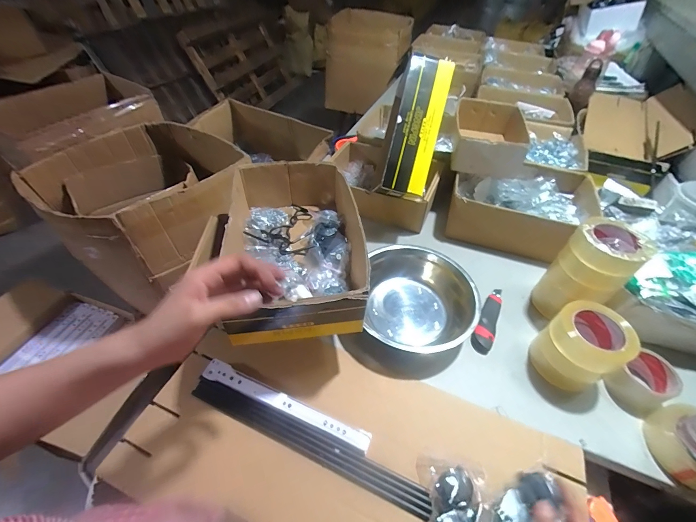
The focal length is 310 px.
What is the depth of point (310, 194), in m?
0.518
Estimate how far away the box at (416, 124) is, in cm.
72.1
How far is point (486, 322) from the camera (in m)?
0.635
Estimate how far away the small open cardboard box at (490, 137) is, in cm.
85.4
